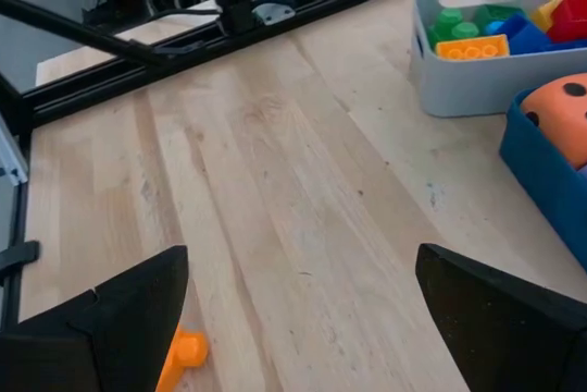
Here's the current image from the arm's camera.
how far is the orange dotted die at pixel (569, 107) off the gripper line vertically in the hand cam
Reply in plain English. -> Viewed through the wrist-mounted camera, the orange dotted die at pixel (569, 107) is displaced vertically from the gripper's boresight by 26mm up.
What's the depth of the orange dotted die at pixel (569, 107) in this frame? Reply in plain English. -> In camera coordinates, the orange dotted die at pixel (569, 107) has a depth of 282mm.
Sideways distance, fingertips to the orange dotted die at pixel (569, 107)? Reply in plain English. -> The side offset from the fingertips to the orange dotted die at pixel (569, 107) works out to 234mm right.
